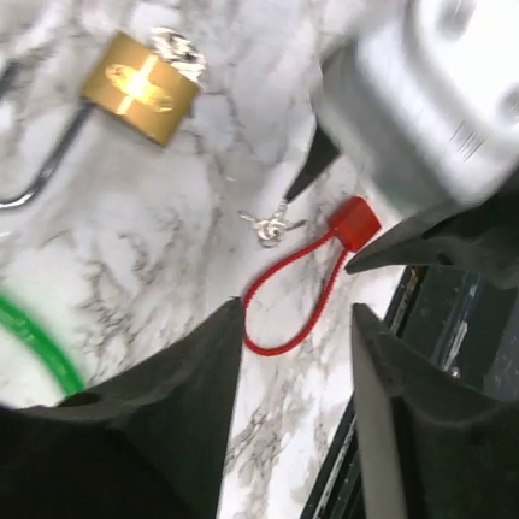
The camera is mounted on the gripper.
**Tell me the gap between the fingertips and the brass padlock at pixel [134, 84]. In centimetres, please.**
20.2 centimetres

